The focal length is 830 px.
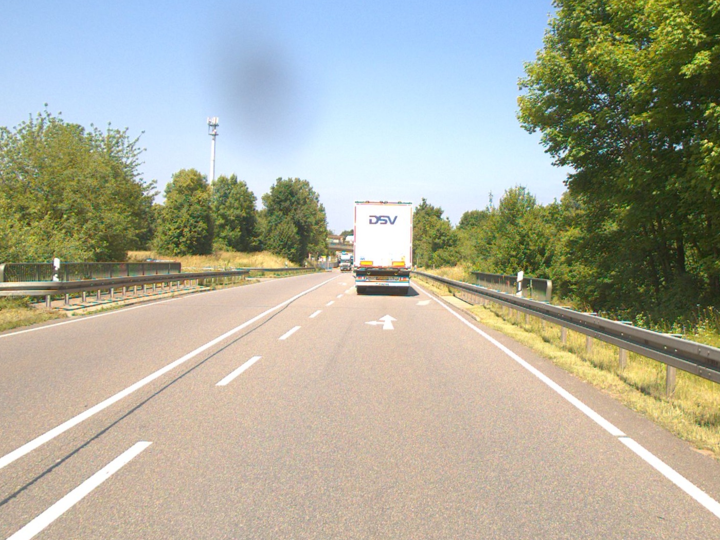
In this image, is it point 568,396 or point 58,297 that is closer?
point 568,396

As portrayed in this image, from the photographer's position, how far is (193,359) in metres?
12.5

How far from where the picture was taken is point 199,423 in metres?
7.74

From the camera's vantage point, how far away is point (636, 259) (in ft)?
75.6

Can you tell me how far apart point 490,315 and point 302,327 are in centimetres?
625

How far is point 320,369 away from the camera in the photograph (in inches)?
453

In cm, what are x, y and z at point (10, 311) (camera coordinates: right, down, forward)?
(-815, 91, 1993)

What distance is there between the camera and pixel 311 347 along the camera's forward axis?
47.1ft

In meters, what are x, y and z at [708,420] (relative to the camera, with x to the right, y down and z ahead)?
(3.35, 1.38, 7.84)

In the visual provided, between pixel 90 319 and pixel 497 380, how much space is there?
41.3ft

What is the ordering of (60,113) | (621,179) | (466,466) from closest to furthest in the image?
1. (466,466)
2. (621,179)
3. (60,113)

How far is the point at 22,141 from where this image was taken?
44.7m

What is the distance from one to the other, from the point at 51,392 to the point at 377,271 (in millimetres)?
29982

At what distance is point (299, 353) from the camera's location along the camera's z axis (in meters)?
13.4

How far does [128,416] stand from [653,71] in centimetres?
1383

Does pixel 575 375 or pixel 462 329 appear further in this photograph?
pixel 462 329

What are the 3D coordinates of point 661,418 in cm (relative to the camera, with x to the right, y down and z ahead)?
(296, 139, 801)

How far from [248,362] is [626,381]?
5.31 metres

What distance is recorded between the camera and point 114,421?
25.5 feet

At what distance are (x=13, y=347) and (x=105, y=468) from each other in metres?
8.73

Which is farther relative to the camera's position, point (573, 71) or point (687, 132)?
point (573, 71)

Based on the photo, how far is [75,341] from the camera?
15062mm

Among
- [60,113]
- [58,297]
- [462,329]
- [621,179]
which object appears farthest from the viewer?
[60,113]
